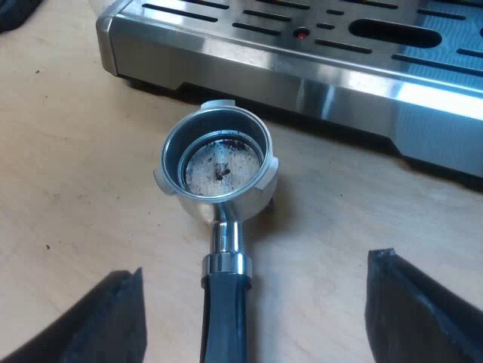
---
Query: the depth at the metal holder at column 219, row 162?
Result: 25.8 cm.
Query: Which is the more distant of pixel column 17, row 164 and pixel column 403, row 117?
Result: The more distant is pixel column 17, row 164.
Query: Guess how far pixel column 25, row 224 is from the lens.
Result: That's 31.4 cm.
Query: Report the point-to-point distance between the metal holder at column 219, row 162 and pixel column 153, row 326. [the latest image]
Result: Close to 9.8 cm.
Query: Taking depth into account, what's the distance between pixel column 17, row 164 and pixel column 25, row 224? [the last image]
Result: Roughly 6.0 cm in a straight line.
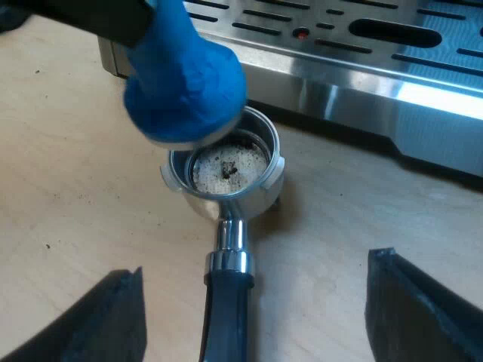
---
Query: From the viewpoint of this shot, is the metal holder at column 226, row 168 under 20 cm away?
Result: No.
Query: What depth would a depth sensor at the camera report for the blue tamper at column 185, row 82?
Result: It's about 16.7 cm away.
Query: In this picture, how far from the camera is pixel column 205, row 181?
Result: Looks like 25.4 cm.
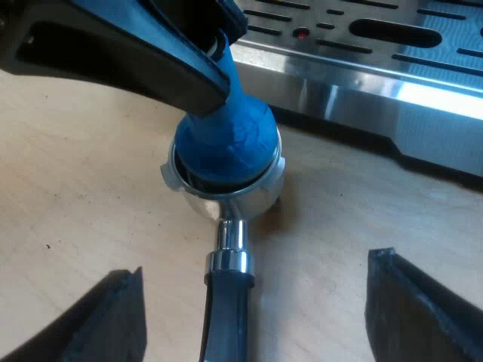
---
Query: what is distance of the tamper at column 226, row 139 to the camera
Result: Roughly 20.3 cm from the viewpoint.
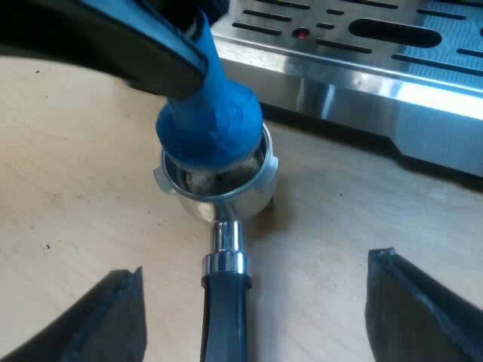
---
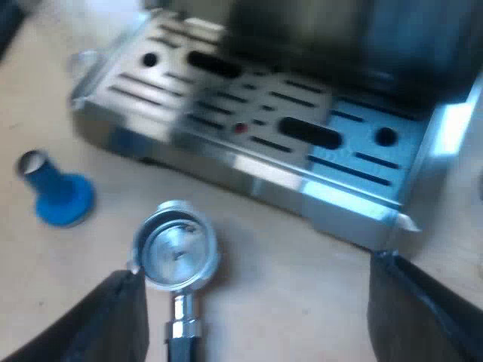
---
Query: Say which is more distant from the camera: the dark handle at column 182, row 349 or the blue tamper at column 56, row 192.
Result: Farther: the blue tamper
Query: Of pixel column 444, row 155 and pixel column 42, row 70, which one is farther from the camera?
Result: Pixel column 42, row 70 is the farther one.
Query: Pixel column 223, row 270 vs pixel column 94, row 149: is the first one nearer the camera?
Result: Yes.
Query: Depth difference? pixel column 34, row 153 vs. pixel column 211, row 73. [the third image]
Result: By about 19.0 cm.
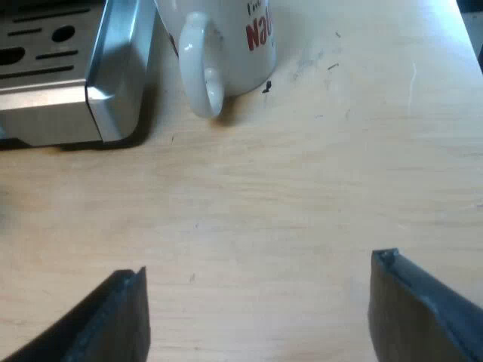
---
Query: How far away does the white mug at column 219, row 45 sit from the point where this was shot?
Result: Somewhere near 32.8 cm.
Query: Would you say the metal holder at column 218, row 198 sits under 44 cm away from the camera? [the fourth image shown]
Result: Yes.
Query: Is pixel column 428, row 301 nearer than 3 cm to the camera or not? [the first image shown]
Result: No.
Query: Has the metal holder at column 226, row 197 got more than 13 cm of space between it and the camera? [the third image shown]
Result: Yes.
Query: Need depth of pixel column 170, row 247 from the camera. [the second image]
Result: About 28.6 cm from the camera.
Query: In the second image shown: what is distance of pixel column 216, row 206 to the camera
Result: Around 23.3 cm.
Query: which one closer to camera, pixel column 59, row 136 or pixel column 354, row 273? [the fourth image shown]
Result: Pixel column 354, row 273, by the look of it.
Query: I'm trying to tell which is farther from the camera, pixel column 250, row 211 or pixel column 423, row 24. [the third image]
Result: It would be pixel column 423, row 24.
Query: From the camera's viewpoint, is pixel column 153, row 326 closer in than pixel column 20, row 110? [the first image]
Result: Yes.
